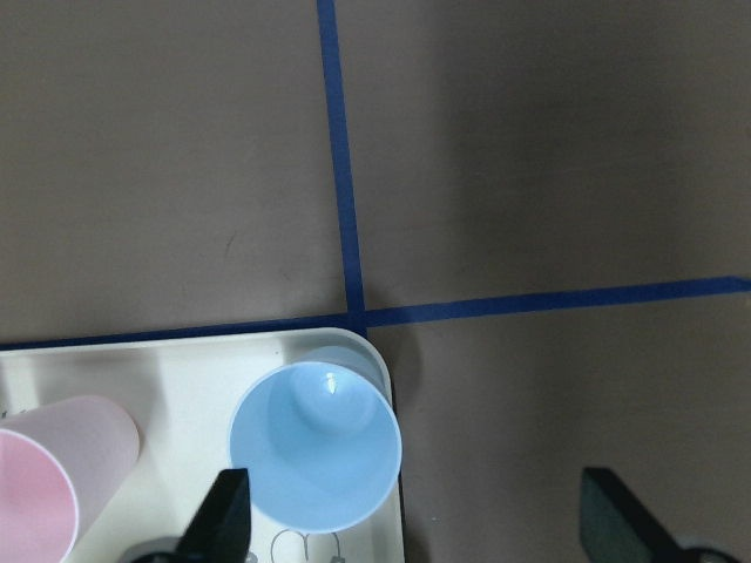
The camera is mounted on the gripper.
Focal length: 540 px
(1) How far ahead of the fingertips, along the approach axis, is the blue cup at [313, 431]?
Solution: 12.1 cm more.
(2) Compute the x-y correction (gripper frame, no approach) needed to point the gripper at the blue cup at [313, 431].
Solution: Move 4.6 cm left and 3.3 cm down.
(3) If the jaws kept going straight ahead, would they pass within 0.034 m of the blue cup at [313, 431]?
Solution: No.
